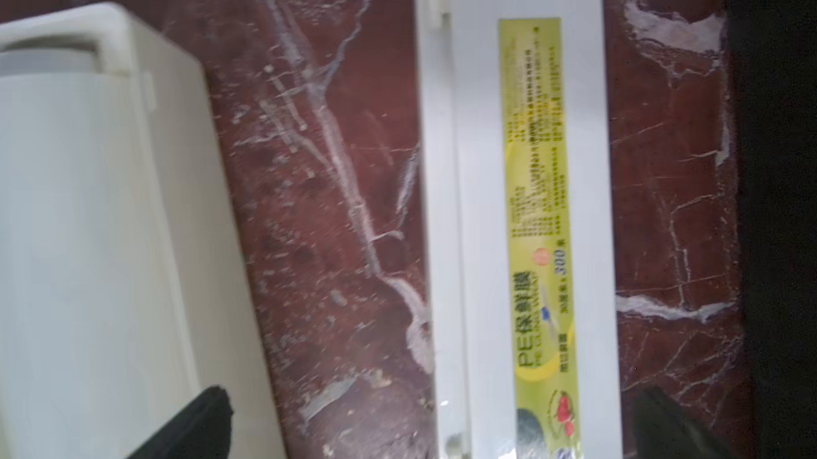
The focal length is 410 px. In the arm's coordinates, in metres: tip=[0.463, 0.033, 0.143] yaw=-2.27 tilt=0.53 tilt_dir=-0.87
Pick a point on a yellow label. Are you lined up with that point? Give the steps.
Yellow label: at (542, 330)
Spot straight below the gripper: (408, 288)
Gap right in the image ≈ 0.063 m
Gap up in the image ≈ -0.013 m
Image right, in the arm's axes = (cos(yaw), sin(yaw)) = (cos(-2.27), sin(-2.27)) = (-0.644, -0.765)
Image up, in the arm's axes = (-sin(yaw), cos(yaw)) = (0.765, -0.644)
Move = gap right · image right + gap up · image up = 0.063 · (-0.644, -0.765) + (-0.013) · (0.765, -0.644) = (-0.051, -0.040) m
Target = tip + move = (0.463, 0.033) + (-0.051, -0.040) = (0.412, -0.007) m
Distance to move = √((-0.051)² + (-0.040)²) = 0.065 m
Lined up (within 0.02 m)? 0.065 ≥ 0.02, so no
